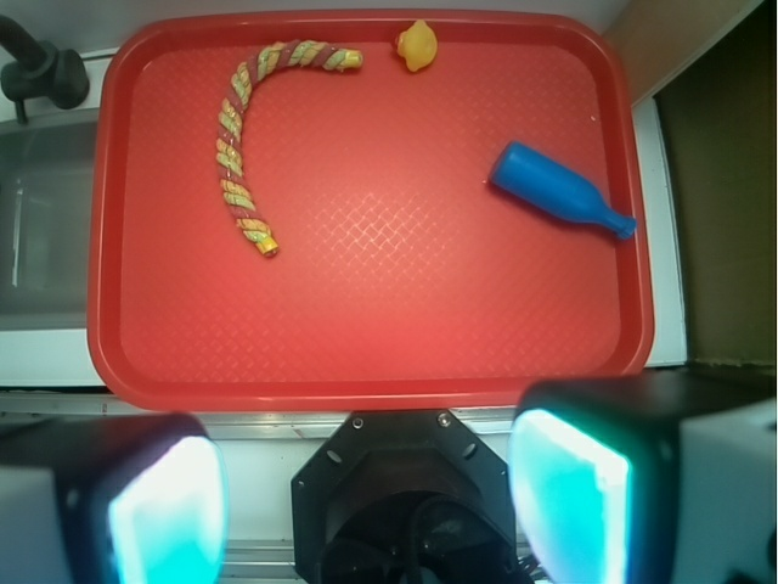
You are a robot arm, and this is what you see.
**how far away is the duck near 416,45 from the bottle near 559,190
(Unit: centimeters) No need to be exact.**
15 cm

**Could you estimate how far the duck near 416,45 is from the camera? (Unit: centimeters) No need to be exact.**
29 cm

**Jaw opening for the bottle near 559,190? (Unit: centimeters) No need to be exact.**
3 cm

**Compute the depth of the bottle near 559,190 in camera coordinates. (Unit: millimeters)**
279 mm

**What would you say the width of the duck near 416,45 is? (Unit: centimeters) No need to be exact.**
3 cm

